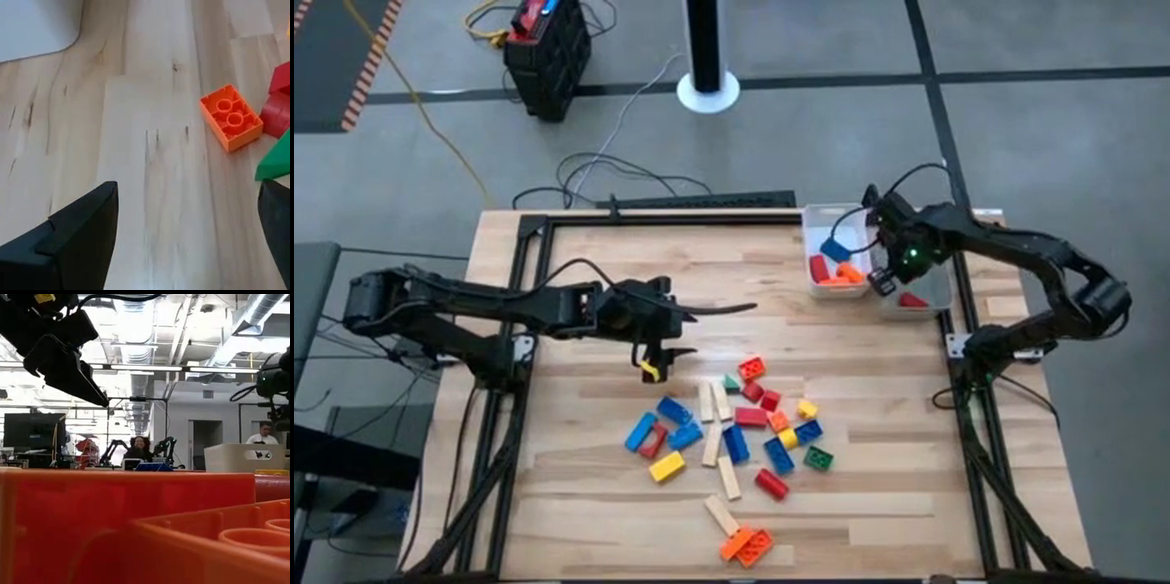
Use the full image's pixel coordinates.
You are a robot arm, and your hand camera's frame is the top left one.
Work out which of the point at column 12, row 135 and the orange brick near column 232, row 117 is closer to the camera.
the orange brick near column 232, row 117
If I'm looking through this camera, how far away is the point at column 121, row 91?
30.8 cm
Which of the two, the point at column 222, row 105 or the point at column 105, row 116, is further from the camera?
the point at column 105, row 116
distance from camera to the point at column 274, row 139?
24.6 cm
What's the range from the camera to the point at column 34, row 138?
30.4 cm
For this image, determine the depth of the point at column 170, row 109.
28.4 cm
